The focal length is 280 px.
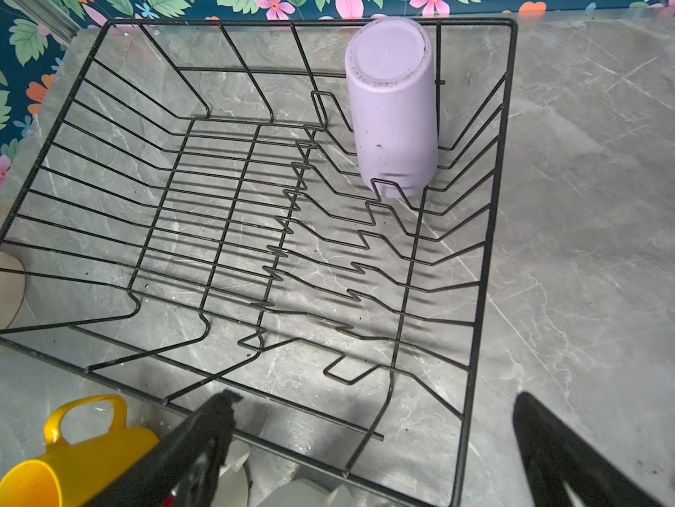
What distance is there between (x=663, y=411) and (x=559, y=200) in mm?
191

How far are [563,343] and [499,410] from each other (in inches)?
3.29

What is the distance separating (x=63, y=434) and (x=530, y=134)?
0.643m

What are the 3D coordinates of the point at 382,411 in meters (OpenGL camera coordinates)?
(0.043, -0.133, -0.257)

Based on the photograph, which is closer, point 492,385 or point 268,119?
point 492,385

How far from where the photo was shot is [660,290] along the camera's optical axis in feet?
0.750

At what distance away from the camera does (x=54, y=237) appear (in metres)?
0.474

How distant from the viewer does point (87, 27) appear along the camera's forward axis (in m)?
0.618

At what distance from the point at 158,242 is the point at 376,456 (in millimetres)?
365

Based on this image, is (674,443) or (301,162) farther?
(301,162)

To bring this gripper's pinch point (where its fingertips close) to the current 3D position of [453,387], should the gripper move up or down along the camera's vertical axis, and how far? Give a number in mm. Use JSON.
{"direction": "down", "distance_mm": 73}

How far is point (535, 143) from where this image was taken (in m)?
0.290

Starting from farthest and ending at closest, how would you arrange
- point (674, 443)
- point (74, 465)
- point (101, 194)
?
1. point (101, 194)
2. point (74, 465)
3. point (674, 443)

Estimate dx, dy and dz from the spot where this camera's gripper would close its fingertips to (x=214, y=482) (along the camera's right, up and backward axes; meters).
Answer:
(-0.047, -0.017, 0.003)

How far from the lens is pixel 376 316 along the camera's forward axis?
11.90 inches

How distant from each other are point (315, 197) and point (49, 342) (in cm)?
40.3

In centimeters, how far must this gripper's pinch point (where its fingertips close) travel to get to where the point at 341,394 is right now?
22.0

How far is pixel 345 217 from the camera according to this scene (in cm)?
33.7

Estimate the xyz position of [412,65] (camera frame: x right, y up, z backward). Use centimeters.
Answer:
(4.9, 11.4, -17.6)

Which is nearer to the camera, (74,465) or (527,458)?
(527,458)

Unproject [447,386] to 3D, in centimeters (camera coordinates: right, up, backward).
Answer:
(10.8, -12.0, -26.8)

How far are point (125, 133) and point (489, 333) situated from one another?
1.919 feet

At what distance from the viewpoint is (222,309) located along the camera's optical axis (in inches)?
14.18

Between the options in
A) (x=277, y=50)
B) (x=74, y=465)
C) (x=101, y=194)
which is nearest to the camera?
(x=74, y=465)

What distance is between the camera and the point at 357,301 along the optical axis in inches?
12.28

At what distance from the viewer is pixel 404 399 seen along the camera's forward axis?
278 millimetres

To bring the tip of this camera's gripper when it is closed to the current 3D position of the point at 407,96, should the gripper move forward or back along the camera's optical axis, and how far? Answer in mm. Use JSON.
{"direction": "forward", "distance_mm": 85}
